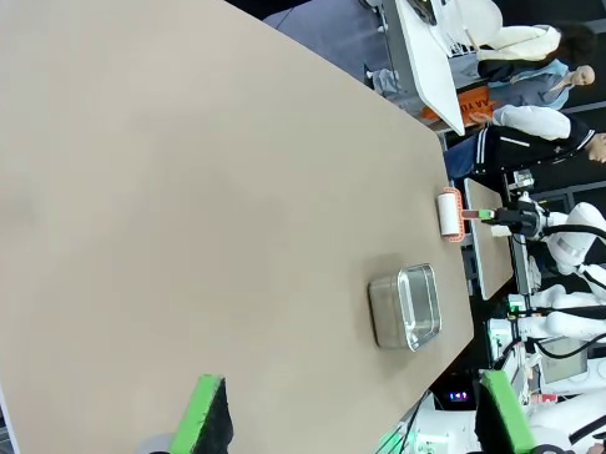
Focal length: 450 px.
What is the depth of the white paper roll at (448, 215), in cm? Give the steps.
Actual span ≈ 10.1 cm
Opposite edges: (446, 193), (450, 234)
Span in pixels = sqrt((450 - 446)^2 + (234 - 193)^2) = 41 px
Distance from the camera = focal length * actual span / span in pixels = 450 * 10.1 / 41 = 110.9 cm
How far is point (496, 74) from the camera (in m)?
3.00
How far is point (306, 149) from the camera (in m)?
0.58
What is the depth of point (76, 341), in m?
0.27
